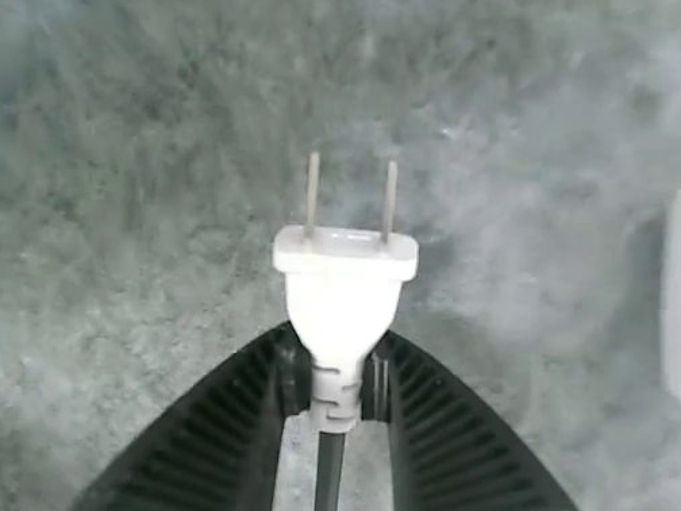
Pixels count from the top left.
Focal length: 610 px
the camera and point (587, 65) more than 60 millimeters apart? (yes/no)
Yes.
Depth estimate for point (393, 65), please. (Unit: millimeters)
The depth is 120 millimeters.
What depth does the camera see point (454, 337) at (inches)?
Close to 5.7 inches.
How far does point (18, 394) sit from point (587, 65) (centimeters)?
It comes to 14.8 centimeters.
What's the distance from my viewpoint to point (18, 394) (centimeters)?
The depth is 15.1 centimeters.
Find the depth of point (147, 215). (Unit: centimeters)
Close to 13.4 centimeters.
